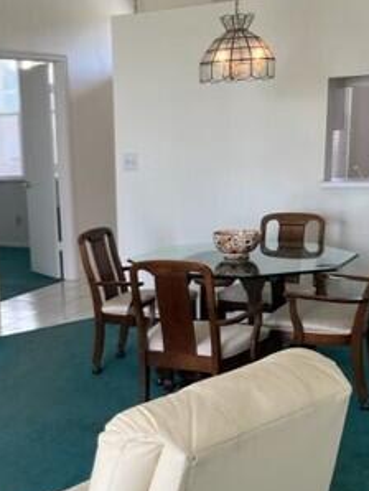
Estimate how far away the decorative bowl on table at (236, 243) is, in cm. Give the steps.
Edges: (213, 243), (259, 243)
True size ~ 24.5 cm
Size in the image = 259 - 213 = 46 px
Focal length ~ 760 px
Depth = focal length * true size / size in the image = 760 * 24.5 / 46 = 404.8 cm
